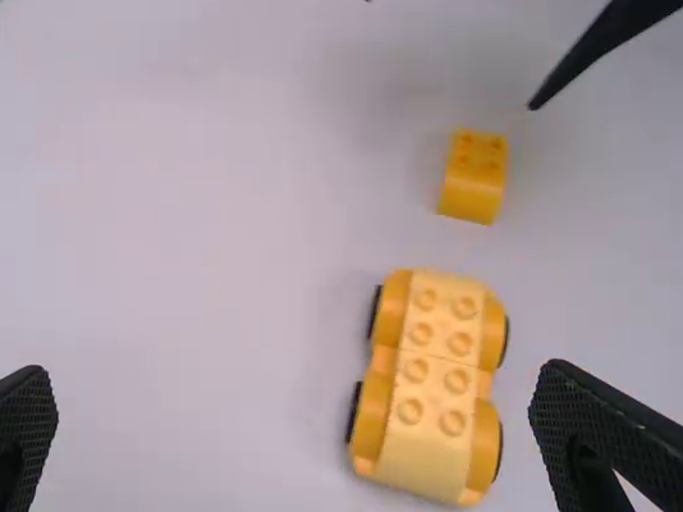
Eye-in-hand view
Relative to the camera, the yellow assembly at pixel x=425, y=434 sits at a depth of 18.4 centimetres.
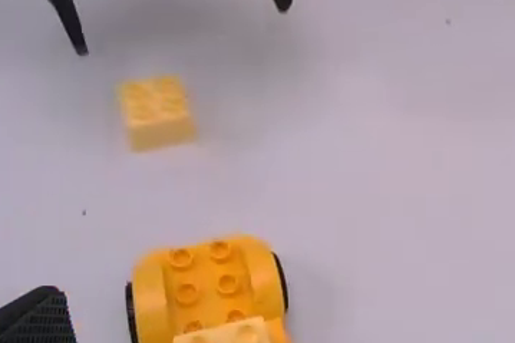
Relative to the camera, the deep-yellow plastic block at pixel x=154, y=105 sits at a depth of 29.4 centimetres.
